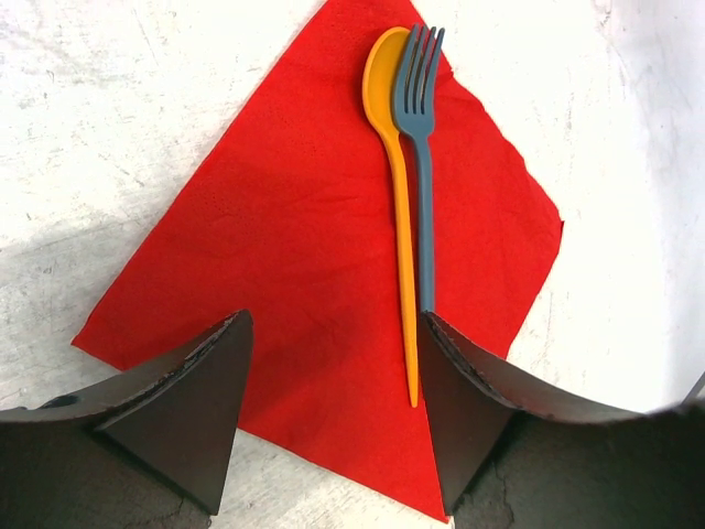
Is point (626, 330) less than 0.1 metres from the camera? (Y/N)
N

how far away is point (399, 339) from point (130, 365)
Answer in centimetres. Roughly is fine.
12

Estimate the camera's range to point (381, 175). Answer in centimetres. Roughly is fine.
20

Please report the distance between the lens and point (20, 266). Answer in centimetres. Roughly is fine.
13

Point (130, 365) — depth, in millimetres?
145

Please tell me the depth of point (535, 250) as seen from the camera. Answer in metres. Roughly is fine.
0.27

